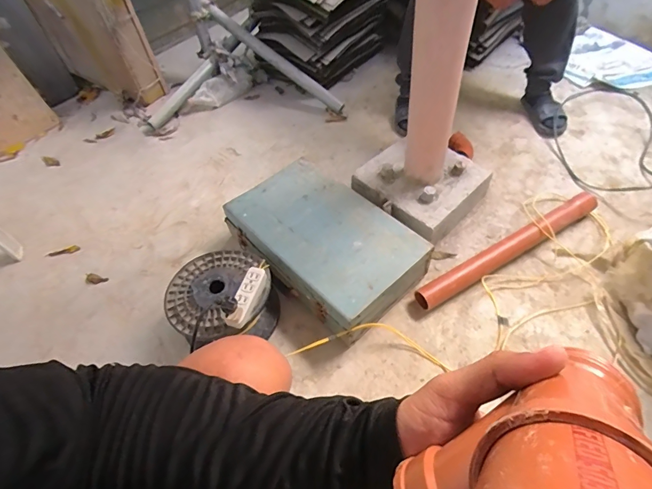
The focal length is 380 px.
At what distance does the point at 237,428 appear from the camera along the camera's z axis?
0.877ft

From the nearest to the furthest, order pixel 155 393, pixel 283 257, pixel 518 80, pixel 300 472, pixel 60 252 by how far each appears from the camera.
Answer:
pixel 300 472 → pixel 155 393 → pixel 283 257 → pixel 60 252 → pixel 518 80

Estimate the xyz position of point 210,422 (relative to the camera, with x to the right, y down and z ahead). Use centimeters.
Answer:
(-8.4, 12.9, 27.2)

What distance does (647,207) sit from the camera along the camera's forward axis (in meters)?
1.105

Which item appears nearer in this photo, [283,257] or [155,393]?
[155,393]

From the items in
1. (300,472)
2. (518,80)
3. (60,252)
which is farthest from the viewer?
(518,80)

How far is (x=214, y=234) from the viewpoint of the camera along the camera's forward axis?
1.125m

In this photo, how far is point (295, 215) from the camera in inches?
40.26

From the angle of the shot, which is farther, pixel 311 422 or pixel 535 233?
pixel 535 233

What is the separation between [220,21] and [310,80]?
0.426 m

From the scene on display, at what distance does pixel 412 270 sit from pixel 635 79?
54.66 inches

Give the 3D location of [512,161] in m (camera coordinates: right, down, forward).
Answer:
(0.628, -0.279, 1.267)

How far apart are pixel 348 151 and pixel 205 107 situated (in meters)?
0.639

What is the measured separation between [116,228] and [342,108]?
915 millimetres

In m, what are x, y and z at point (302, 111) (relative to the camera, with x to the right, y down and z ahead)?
(-0.092, -0.528, 1.499)

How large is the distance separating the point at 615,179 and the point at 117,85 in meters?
2.056

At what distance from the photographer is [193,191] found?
1.252m

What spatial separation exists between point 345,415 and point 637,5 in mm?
2329

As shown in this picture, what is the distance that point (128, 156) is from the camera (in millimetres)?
1377

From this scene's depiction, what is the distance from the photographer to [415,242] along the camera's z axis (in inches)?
36.71

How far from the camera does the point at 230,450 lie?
261mm

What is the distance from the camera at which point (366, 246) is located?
36.56 inches

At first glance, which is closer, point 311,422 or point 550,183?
point 311,422
